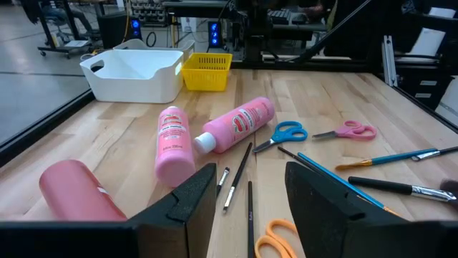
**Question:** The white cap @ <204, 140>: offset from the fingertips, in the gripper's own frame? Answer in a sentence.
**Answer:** The hand-frame displacement from the fingertips to the white cap @ <204, 140> is 0.048 metres to the left, 0.068 metres down and 0.206 metres forward.

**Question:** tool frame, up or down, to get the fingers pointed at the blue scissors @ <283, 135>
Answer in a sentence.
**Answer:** In the tool frame, pointing straight at the blue scissors @ <283, 135> requires the gripper to move down.

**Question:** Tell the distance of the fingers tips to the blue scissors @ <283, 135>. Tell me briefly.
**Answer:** 0.294 metres, roughly.

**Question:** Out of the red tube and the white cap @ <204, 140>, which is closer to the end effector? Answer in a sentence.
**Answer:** Closest is the red tube.

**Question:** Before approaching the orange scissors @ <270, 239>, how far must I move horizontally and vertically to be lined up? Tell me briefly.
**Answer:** Roughly 0.030 metres to the right and 0.127 metres down.

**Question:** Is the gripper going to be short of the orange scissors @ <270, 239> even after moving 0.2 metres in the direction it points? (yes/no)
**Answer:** no

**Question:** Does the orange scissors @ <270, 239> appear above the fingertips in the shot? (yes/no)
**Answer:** No.

